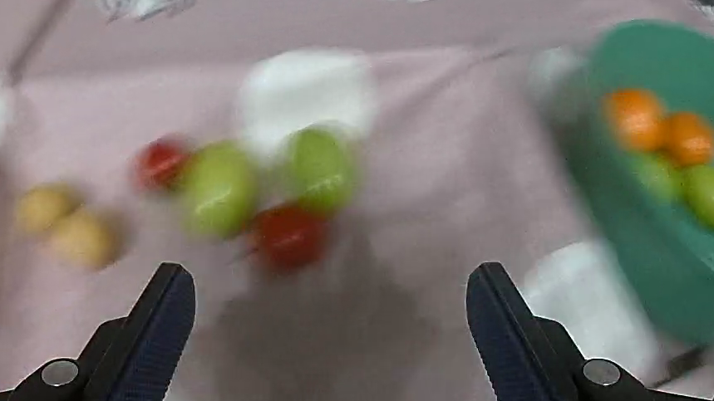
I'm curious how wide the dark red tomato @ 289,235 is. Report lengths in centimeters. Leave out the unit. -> 3.2
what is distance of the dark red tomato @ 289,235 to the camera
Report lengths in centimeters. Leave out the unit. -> 21.2
